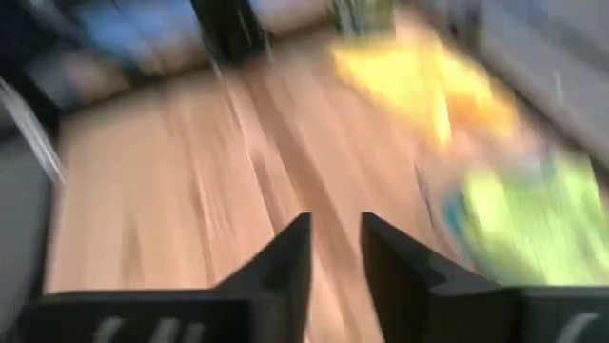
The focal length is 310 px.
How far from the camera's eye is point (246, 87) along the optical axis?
56.9 centimetres

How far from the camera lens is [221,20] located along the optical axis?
1.783 feet

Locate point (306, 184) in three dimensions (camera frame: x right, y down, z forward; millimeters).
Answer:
(-3, 18, 442)

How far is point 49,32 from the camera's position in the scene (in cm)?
54.7

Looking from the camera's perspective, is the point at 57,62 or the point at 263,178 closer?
the point at 263,178

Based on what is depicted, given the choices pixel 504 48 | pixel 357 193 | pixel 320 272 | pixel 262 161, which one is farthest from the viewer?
pixel 504 48

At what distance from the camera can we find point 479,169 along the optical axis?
1.376 ft

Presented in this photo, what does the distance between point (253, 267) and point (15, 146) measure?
2.362ft

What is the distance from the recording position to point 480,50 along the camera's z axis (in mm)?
536

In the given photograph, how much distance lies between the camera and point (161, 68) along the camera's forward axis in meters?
0.606

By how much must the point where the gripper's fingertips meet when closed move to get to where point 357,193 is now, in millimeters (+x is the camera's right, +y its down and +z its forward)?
(56, 11, 315)

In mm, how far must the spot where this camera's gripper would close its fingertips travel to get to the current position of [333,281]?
280

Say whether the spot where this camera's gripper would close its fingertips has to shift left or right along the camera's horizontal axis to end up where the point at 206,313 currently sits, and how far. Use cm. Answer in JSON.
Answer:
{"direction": "left", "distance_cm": 2.2}

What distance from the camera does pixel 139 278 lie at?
0.398 meters

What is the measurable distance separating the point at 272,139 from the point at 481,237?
1.047ft

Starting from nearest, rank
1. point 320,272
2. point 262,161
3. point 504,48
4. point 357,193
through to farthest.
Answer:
point 320,272
point 357,193
point 262,161
point 504,48

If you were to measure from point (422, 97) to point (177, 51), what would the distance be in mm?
491

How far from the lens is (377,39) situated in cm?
53.6

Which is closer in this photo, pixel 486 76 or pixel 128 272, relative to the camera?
pixel 128 272

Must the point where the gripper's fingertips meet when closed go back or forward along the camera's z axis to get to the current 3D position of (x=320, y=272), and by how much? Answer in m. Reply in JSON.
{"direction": "forward", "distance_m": 0.264}

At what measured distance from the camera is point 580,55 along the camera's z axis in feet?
1.635

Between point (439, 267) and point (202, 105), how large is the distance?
21.95 inches

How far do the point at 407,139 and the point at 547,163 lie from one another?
0.182 metres

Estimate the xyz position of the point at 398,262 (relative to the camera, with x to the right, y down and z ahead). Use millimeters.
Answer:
(20, 20, 70)

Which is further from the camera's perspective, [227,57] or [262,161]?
[227,57]

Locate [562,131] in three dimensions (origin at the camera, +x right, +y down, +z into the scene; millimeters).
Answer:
(358, -58, 431)

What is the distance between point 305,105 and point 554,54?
0.421m
